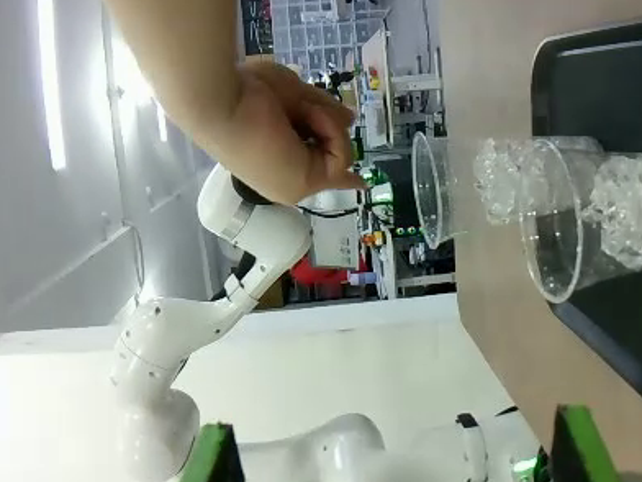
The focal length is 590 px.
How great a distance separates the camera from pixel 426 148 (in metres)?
0.464

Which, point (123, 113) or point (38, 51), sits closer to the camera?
point (38, 51)

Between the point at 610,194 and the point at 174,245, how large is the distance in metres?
5.219

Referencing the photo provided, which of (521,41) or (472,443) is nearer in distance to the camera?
(521,41)

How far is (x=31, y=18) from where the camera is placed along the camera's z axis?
2.728 m

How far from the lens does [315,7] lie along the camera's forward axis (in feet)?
20.790

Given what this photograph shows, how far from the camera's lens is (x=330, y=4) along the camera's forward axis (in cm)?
632.2

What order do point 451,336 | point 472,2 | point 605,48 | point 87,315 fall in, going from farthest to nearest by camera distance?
point 87,315 → point 451,336 → point 472,2 → point 605,48

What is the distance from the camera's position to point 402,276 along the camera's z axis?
3178 millimetres

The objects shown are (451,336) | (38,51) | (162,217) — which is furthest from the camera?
(162,217)

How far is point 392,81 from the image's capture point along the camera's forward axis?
8.804 feet

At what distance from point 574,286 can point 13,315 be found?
273.2 cm

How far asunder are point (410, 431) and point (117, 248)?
2646 millimetres

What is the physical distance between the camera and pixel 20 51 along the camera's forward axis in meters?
2.613

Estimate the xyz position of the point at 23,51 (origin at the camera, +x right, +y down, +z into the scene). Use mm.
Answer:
(-1531, -967, 2648)

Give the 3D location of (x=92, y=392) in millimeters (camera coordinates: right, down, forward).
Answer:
(-822, 538, 1952)

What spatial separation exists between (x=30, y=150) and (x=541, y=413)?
2.824 meters

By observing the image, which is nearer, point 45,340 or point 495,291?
point 495,291

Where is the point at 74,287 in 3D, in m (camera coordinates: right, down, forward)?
(-1.428, 0.265, 3.193)

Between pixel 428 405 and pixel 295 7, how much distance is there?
545.6 cm

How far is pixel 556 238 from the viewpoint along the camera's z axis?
1.135 ft

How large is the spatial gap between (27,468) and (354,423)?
1.757m

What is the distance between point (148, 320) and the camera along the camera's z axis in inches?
30.64
